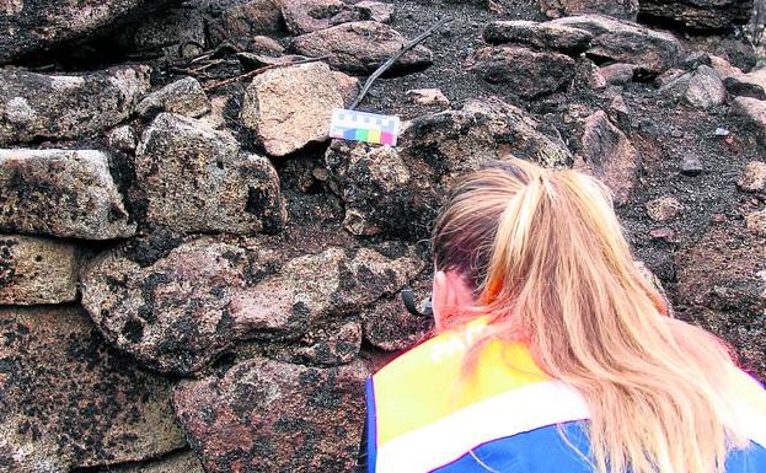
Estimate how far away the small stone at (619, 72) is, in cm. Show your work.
Opposite edges: (601, 75), (635, 67)
True size ≈ 19.6 cm
Apparent size = sqrt((635 - 601)^2 + (75 - 67)^2) = 35 px
Focal length ≈ 860 px
Distance from the camera = focal length * true size / apparent size = 860 * 19.6 / 35 = 481.6 cm
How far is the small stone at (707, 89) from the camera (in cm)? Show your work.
Opposite edges: (704, 65), (704, 109)
True size ≈ 24.3 cm
Apparent size = 109 - 65 = 44 px
Distance from the camera = focal length * true size / apparent size = 860 * 24.3 / 44 = 475.0 cm
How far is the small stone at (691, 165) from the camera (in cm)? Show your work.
Opposite edges: (680, 167), (703, 167)
True size ≈ 11.2 cm
Apparent size = 703 - 680 = 23 px
Distance from the camera = focal length * true size / apparent size = 860 * 11.2 / 23 = 418.8 cm
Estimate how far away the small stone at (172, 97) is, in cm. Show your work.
Opposite edges: (134, 107), (211, 107)
True size ≈ 32.6 cm
Apparent size = 211 - 134 = 77 px
Distance from the camera = focal length * true size / apparent size = 860 * 32.6 / 77 = 364.1 cm
